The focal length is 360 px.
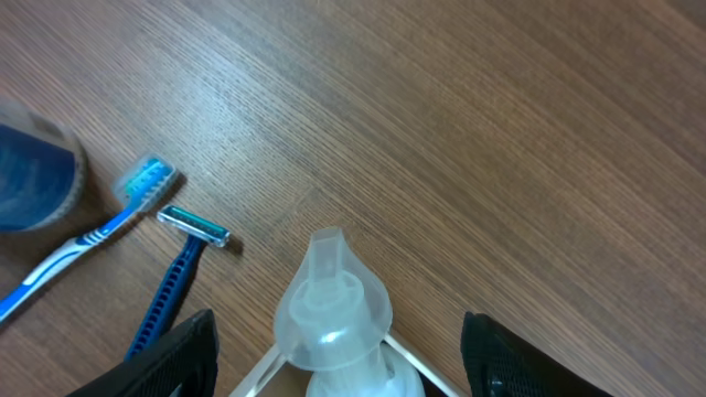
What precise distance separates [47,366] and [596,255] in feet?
1.16

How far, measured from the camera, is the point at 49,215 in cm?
21.6

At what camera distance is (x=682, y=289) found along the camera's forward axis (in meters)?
0.24

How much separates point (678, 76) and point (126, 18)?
0.40 meters

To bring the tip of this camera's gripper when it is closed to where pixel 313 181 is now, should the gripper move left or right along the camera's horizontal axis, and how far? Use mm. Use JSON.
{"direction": "left", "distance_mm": 23}

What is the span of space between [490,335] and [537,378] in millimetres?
18

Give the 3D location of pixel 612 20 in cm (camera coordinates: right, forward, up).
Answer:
(19.8, 26.6, 13.3)

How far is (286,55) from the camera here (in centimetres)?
25.0

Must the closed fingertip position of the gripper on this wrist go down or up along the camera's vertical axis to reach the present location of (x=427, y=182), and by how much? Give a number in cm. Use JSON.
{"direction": "up", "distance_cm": 4.5}

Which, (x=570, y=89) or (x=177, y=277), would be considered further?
(x=570, y=89)

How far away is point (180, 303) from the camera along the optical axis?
222mm

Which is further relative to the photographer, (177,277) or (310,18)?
(310,18)

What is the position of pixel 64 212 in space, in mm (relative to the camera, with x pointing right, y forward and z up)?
(-181, 224, -9)

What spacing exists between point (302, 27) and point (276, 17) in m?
0.02

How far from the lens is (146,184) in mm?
218

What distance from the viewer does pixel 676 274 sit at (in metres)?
0.24

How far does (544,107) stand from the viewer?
25.3 cm

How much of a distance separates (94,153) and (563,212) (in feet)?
1.04

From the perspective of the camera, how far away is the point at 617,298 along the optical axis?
0.23 metres

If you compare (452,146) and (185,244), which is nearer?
(185,244)

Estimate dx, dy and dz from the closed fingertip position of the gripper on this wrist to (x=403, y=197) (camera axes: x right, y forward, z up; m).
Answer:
(0.036, 0.144, 0.034)

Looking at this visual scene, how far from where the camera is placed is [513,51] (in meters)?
0.26

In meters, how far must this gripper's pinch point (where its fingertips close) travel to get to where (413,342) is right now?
0.15

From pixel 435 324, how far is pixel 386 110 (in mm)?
145

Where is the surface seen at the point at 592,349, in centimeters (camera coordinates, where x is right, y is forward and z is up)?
(15.7, 22.9, -9.8)
